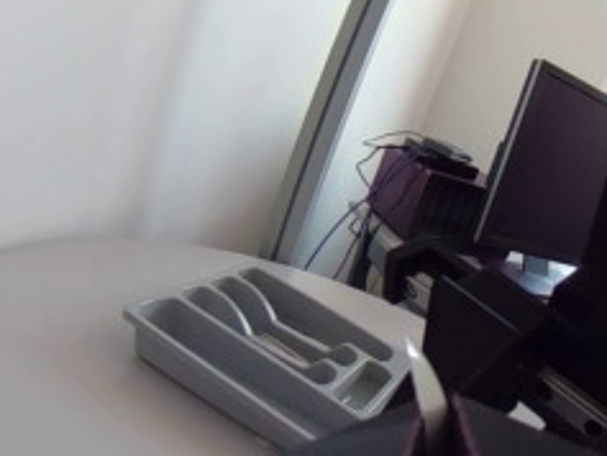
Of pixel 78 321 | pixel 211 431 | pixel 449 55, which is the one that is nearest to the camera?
pixel 211 431

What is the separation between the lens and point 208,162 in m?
1.205

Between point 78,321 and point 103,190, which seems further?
point 103,190

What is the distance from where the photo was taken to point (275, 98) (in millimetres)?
1321

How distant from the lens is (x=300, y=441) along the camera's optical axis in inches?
22.01

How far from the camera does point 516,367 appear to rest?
155 millimetres

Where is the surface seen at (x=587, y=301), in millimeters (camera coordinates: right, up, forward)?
(80, -21, 149)

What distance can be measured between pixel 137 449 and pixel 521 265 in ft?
4.349

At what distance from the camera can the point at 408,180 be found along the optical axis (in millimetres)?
1467

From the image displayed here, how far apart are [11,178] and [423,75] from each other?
5.388 ft

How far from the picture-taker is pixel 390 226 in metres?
1.508

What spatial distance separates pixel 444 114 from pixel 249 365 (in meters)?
1.812

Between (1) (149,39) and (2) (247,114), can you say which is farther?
(2) (247,114)

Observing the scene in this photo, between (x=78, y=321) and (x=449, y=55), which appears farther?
(x=449, y=55)

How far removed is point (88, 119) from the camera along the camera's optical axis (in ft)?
2.845

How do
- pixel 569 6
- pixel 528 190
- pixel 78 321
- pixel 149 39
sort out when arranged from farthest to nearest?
pixel 569 6 → pixel 528 190 → pixel 149 39 → pixel 78 321

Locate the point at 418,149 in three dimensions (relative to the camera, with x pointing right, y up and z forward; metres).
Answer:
(0.300, 0.208, 1.508)

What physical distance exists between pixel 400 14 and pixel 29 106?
125.8 cm

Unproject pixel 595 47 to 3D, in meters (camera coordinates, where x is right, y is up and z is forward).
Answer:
(1.088, 0.719, 1.957)

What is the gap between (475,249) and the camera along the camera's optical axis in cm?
155.2

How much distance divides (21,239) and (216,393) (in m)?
0.446

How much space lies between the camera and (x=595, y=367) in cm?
14.4

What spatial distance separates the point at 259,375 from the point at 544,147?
0.924 meters
